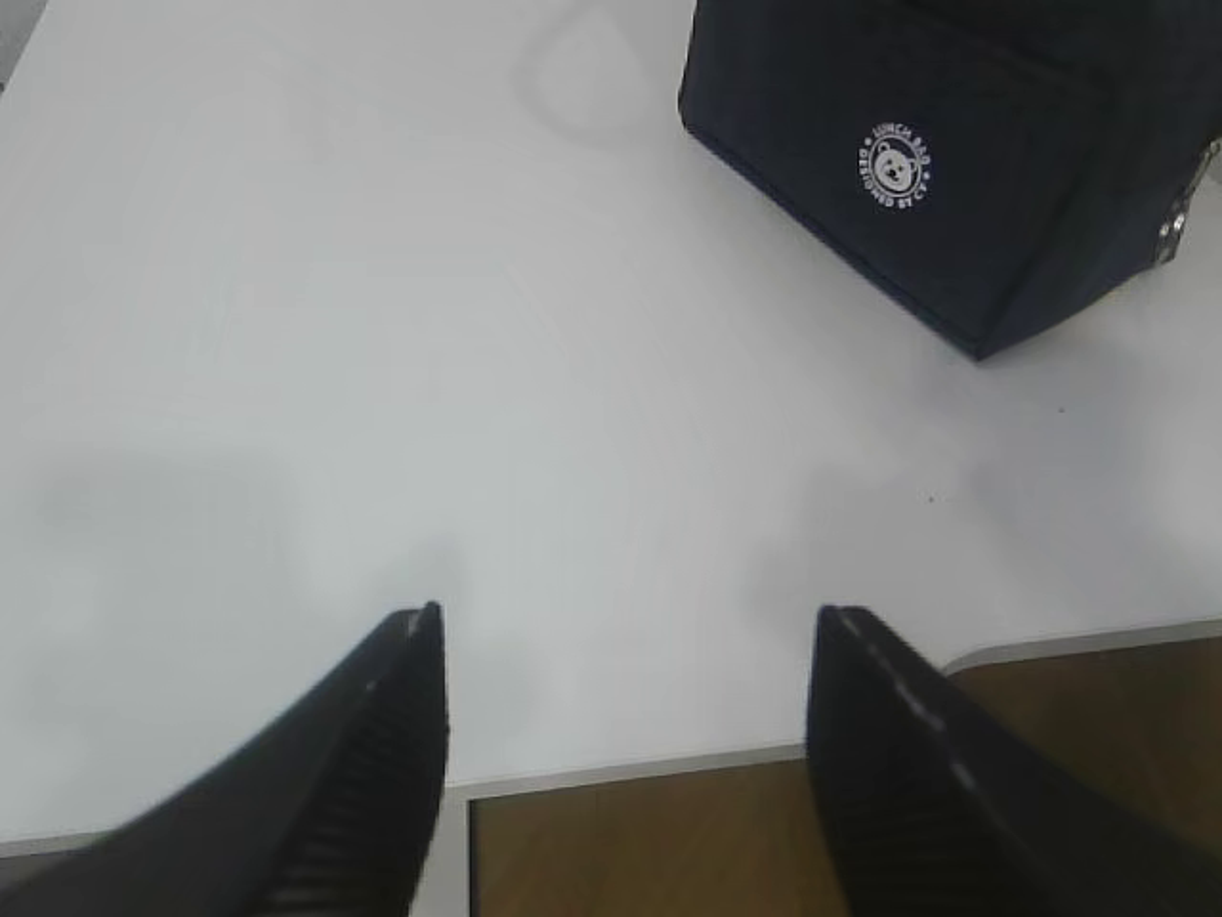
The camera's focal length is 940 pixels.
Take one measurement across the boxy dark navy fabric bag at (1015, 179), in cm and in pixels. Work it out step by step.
Actual span ≈ 18.0 cm
Edges: (751, 179), (1200, 179)
Span in pixels = 1200 - 751 = 449 px
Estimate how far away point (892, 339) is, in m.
0.387
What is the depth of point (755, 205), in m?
0.444
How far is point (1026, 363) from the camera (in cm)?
37.5
